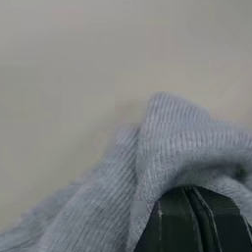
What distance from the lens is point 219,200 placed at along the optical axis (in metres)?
0.08

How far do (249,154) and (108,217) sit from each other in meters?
0.04

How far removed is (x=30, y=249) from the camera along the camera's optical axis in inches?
3.69

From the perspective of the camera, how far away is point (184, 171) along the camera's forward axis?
89 mm

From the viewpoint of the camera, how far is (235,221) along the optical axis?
72 millimetres

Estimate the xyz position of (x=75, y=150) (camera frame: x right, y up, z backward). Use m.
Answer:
(-0.016, -0.008, -0.127)

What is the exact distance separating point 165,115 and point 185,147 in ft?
0.05

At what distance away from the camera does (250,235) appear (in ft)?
0.22

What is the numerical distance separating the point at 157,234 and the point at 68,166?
0.06m

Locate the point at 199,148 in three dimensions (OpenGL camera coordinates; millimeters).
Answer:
(17, -5, -91)

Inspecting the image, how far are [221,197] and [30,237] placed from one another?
0.158ft

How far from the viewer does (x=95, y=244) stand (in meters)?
0.09

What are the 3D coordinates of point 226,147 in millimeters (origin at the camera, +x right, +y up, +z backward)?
(25, -5, -94)

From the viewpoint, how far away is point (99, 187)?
0.304ft

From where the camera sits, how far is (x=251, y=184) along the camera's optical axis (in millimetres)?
99

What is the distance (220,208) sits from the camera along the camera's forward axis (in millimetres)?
76
